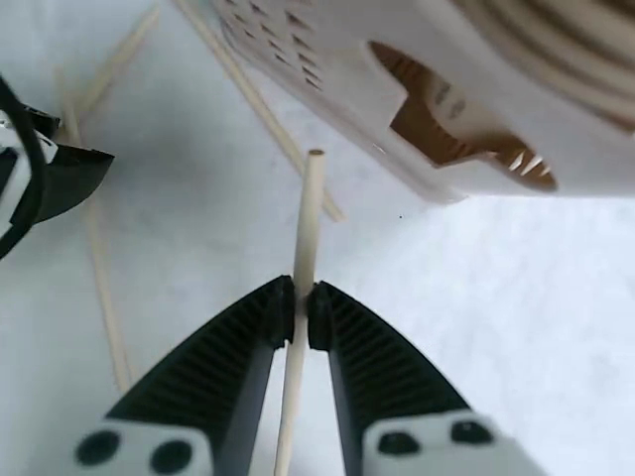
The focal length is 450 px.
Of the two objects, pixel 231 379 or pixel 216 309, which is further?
pixel 216 309

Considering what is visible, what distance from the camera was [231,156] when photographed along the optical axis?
0.708 ft

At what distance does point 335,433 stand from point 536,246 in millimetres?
133

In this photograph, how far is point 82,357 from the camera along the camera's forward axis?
22.2 cm

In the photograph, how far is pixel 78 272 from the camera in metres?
0.220

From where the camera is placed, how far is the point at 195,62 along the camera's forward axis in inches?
8.47

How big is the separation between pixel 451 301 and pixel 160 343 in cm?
14.4

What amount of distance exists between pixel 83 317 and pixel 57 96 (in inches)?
4.27

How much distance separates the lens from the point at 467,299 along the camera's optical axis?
217 mm

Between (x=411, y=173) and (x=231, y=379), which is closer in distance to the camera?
(x=231, y=379)

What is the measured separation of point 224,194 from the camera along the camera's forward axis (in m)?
0.216

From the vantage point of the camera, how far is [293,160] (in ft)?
0.705

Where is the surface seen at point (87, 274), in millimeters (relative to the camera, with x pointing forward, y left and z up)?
(220, 117, -18)

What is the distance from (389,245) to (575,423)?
0.127 m

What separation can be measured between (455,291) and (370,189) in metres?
0.064

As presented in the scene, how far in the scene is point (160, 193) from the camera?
0.713ft

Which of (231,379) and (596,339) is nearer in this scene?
(231,379)

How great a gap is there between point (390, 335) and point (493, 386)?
13.4 centimetres

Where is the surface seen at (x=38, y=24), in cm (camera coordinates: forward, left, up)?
(21.8, 14.1, 10.5)

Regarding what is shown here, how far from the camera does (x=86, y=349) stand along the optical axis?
0.222m

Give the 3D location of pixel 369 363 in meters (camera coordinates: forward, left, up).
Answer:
(0.103, -0.010, -0.029)
